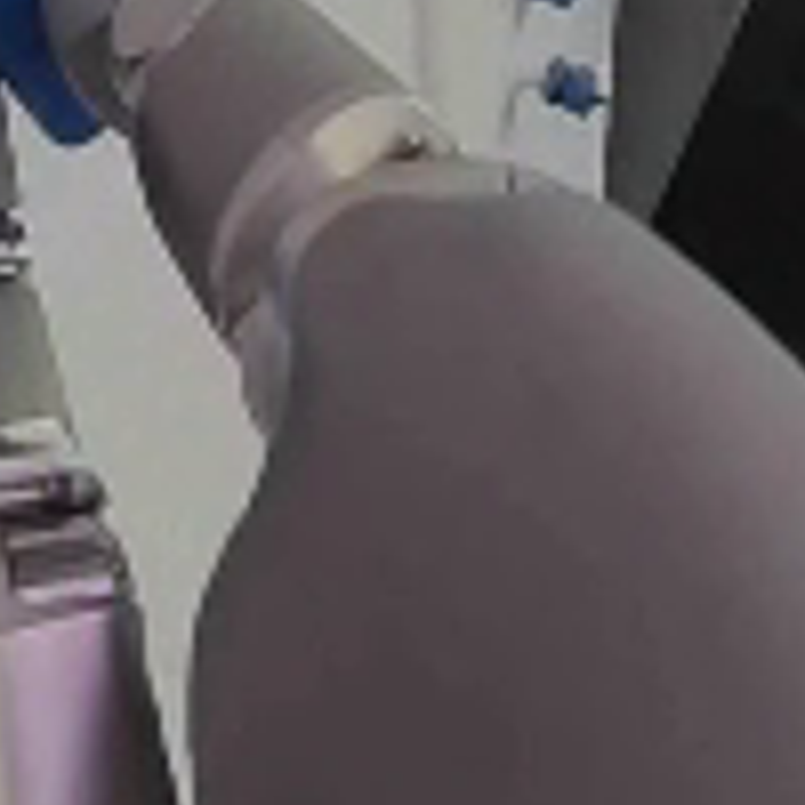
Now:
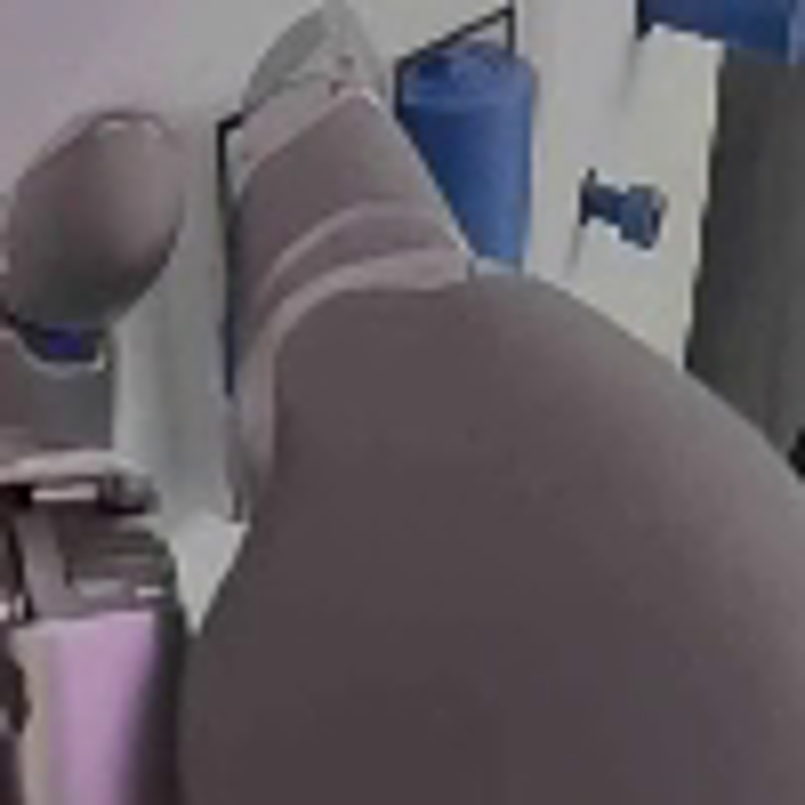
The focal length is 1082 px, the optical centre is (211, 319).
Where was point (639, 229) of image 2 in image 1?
out of view
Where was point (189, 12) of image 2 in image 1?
out of view
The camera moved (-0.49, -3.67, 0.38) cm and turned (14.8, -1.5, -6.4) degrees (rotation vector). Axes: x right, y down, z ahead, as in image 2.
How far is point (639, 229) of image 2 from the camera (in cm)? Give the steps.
Same point in image 1: out of view, so can't triangulate
Depth by eye ≈ 25.4 cm
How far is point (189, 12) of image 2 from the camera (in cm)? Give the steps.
Same point in image 1: out of view, so can't triangulate
Depth by eye ≈ 15.5 cm
